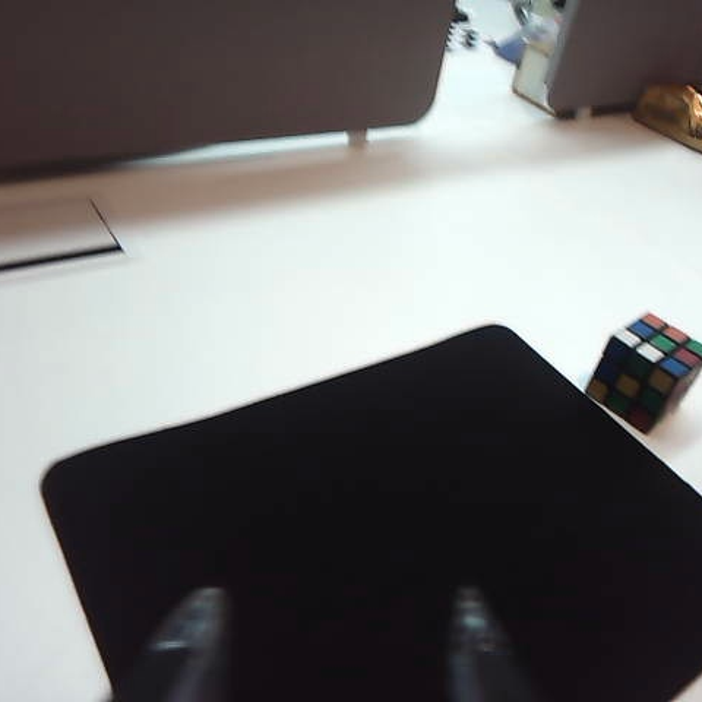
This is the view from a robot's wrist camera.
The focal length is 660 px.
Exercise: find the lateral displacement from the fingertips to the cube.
Roughly 7.2 inches right for the cube.
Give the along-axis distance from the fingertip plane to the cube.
I'd say 13.6 inches.
